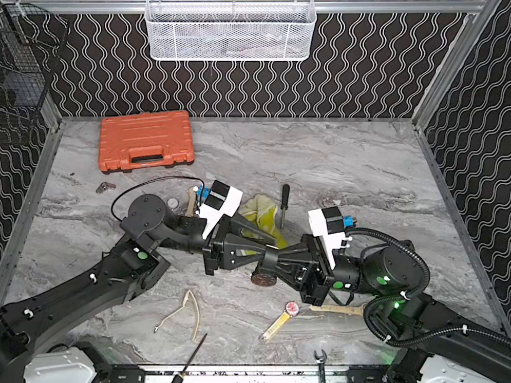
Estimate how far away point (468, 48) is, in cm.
103.0
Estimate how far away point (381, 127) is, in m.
1.227
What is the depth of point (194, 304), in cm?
85.8
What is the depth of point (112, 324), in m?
0.846
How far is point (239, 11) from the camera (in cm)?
94.3
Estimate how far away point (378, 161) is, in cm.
114.0
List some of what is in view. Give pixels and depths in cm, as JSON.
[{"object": "red plastic tool case", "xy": [163, 139], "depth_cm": 112.7}, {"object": "yellow strap red dial watch", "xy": [291, 308], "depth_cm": 85.7}]
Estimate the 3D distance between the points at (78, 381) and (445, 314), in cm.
57.3
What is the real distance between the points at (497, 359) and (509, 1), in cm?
81.6
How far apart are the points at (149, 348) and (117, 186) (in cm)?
43.8
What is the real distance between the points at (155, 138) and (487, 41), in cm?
90.8
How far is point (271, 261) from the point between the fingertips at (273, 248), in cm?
2.6
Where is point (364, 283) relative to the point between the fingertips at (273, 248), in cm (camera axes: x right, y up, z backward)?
14.2, -5.4, -0.3
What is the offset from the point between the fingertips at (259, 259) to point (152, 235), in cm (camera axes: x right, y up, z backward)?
-16.2, 4.4, 3.8
